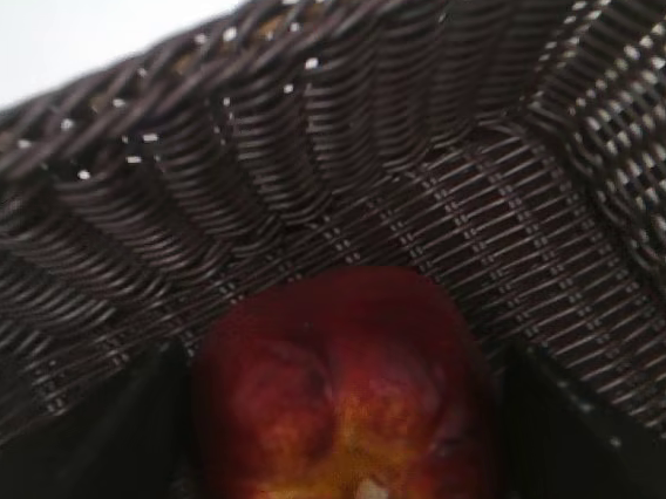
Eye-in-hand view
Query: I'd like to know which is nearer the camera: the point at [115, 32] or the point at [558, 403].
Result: The point at [558, 403]
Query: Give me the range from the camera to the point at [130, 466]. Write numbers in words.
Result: Nine centimetres
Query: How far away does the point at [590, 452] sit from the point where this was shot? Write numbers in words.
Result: Eight centimetres
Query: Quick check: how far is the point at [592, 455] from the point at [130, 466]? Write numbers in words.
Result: Seven centimetres
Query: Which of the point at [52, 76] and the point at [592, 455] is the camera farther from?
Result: The point at [52, 76]
